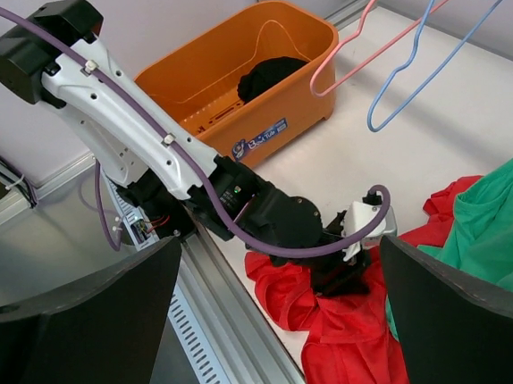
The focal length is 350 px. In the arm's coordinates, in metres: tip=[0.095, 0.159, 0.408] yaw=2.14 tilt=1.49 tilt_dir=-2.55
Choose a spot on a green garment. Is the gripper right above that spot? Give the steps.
Green garment: pixel (508, 237)
Going straight down, the gripper lands at: (344, 376)
Gap right in the image ≈ 0.175 m
Gap up in the image ≈ 0.088 m
Image right, in the arm's axes = (cos(yaw), sin(yaw)) = (cos(2.14), sin(2.14)) = (-0.539, 0.842)
Image up, in the arm's axes = (-sin(yaw), cos(yaw)) = (-0.842, -0.539)
Move = gap right * image right + gap up * image up = 0.175 * (-0.539, 0.842) + 0.088 * (-0.842, -0.539) = (-0.168, 0.100) m
Target = tip + move = (0.095, 0.159) + (-0.168, 0.100) = (-0.073, 0.259) m
Length of the move = sqrt((-0.168)^2 + 0.100^2) = 0.196 m
Lined up (within 0.02 m)? 0.196 >= 0.02, so no
